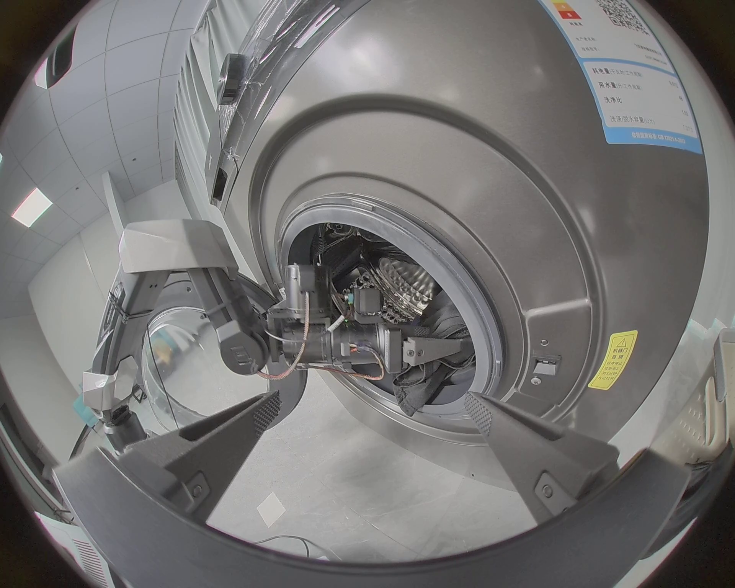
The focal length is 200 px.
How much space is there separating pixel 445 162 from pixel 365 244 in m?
0.48

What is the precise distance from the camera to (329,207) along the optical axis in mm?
157

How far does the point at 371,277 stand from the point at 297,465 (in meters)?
0.66

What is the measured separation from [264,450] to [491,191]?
36.25 inches

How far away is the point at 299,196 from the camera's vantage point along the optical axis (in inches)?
7.30

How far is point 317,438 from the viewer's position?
58.3 centimetres

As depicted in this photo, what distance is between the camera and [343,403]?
0.62 meters

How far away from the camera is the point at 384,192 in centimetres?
12.7

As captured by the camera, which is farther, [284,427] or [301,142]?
[284,427]

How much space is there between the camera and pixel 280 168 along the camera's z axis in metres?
0.18

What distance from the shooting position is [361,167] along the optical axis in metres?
0.12

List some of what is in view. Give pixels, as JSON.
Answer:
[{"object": "clothes", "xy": [425, 394]}]

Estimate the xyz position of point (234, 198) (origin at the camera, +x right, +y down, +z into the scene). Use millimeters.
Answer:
(-210, -149, 258)

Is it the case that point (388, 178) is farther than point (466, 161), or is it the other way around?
point (388, 178)

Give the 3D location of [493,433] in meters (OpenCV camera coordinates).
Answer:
(0.057, 0.063, 0.070)

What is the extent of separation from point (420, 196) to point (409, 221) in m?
0.02

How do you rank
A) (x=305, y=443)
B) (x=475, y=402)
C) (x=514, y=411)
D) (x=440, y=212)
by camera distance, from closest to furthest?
(x=514, y=411)
(x=475, y=402)
(x=440, y=212)
(x=305, y=443)

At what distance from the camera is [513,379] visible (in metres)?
0.14
